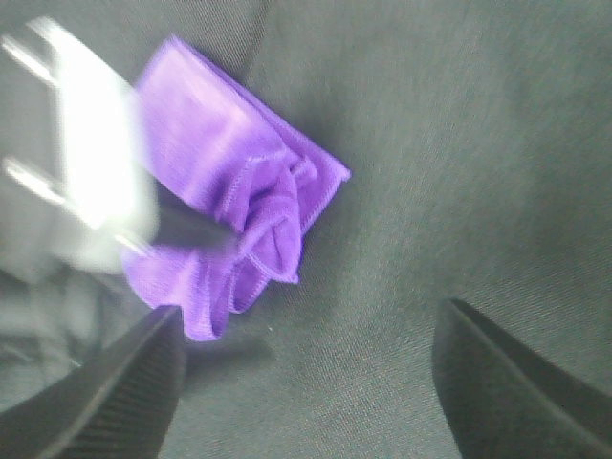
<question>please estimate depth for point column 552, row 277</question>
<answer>30.3 cm</answer>
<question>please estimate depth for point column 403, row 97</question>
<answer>32.6 cm</answer>
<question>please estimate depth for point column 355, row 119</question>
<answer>33.1 cm</answer>
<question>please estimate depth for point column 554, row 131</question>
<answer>30.9 cm</answer>
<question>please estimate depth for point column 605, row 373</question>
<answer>29.4 cm</answer>
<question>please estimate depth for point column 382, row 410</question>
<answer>31.5 cm</answer>
